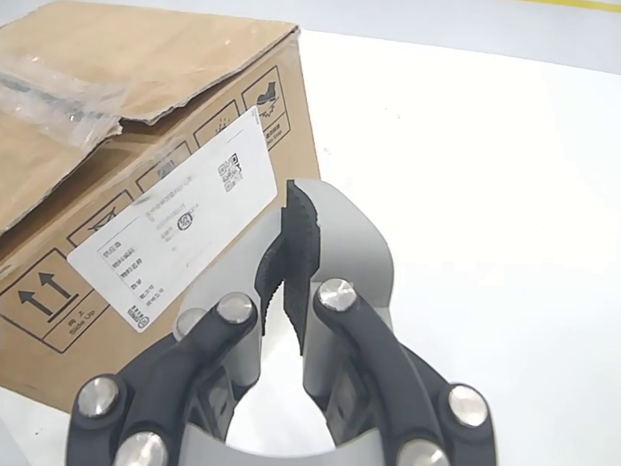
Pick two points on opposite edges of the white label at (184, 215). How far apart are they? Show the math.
Real span: about 12.7 cm
Opposite edges: (102, 296), (264, 137)
Apparent span = sqrt((264 - 102)^2 + (296 - 137)^2) = 227 px
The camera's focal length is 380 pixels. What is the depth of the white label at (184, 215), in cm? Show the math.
Depth = focal length * real span / apparent span = 380 * 12.7 / 227 = 21.3 cm
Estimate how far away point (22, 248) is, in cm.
14.6
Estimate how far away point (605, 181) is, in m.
0.305
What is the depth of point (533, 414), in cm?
21.1
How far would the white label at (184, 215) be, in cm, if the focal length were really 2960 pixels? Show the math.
Depth = focal length * real span / apparent span = 2960 * 12.7 / 227 = 165.6 cm
